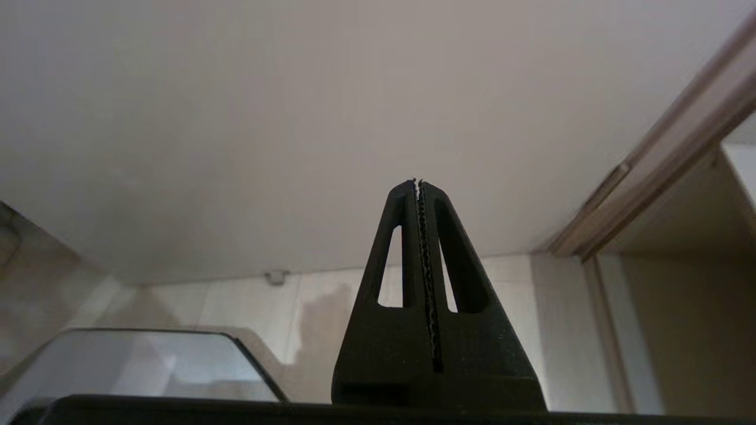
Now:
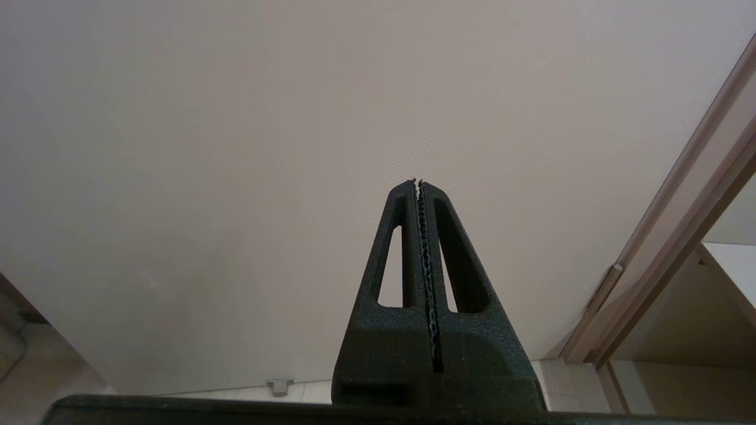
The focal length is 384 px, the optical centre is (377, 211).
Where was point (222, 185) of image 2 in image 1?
[181, 76]
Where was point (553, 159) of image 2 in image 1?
[577, 44]
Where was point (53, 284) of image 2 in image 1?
[14, 186]
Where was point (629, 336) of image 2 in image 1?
[620, 233]
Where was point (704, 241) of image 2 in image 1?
[724, 142]
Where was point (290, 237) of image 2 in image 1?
[269, 136]
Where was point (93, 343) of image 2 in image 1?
[79, 243]
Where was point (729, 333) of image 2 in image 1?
[718, 231]
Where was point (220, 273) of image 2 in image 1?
[197, 174]
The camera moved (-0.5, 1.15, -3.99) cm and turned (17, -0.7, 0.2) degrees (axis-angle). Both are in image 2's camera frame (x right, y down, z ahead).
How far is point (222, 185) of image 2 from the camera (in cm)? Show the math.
In image 1: (181, 76)
Lens distortion: small
Without the rotation = (181, 76) rotated by (-17, 0.7, -0.2) degrees = (197, 196)
Shift in x = 197 - 222 = -25 px
Pixels from centre = 197 - 377 = -180 px
Depth = (focal length * move right - pixels from centre * move ahead) / shift = (384 * (-0.5) - (-180) * (-3.99)) / (-25) = (-192 - 718.2) / (-25) = -910.2 / (-25) = 36.4 cm
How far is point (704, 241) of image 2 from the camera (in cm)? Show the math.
In image 1: (724, 142)
Lens distortion: small
Without the rotation = (724, 142) rotated by (-17, 0.7, -0.2) degrees = (729, 256)
Shift in x = 729 - 704 = 25 px
Pixels from centre = 729 - 377 = 352 px
Depth = (focal length * move right - pixels from centre * move ahead) / shift = (384 * (-0.5) - 352 * (-3.99)) / 25 = (-192 - (-1404.48)) / 25 = 1212.48 / 25 = 48.5 cm
